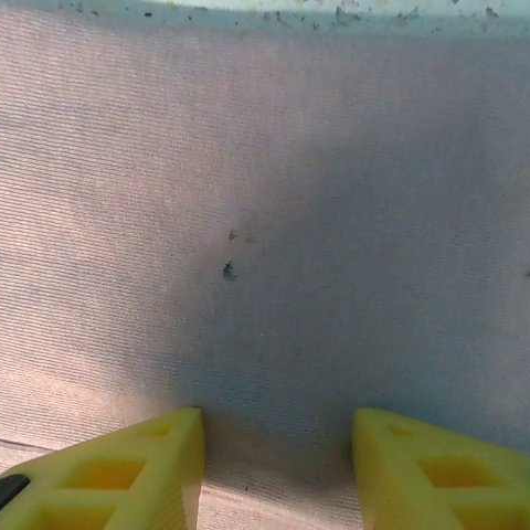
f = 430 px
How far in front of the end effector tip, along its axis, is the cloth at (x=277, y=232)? approximately 2.0 cm
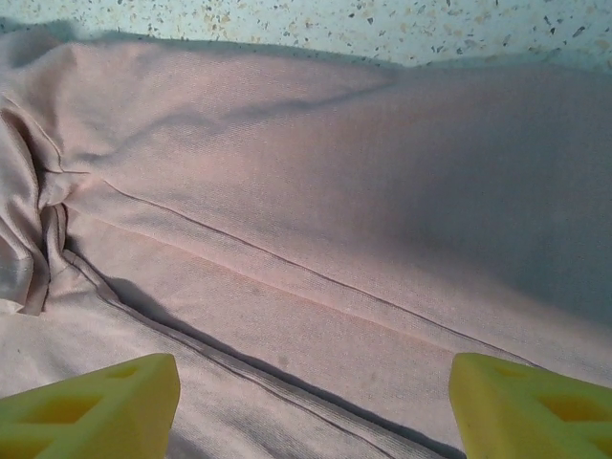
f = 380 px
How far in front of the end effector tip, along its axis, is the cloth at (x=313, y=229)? approximately 7.5 cm
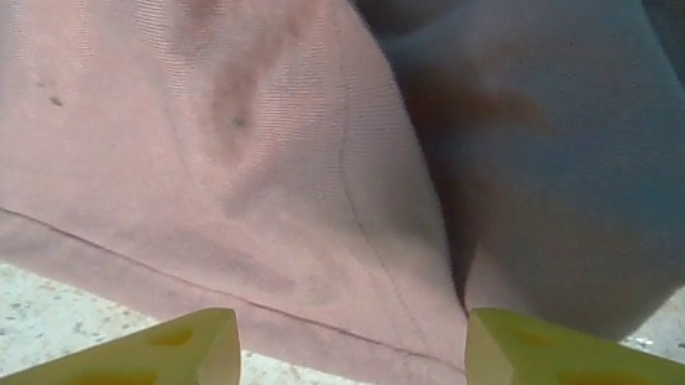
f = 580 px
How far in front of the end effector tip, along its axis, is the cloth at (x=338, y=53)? approximately 5.0 cm
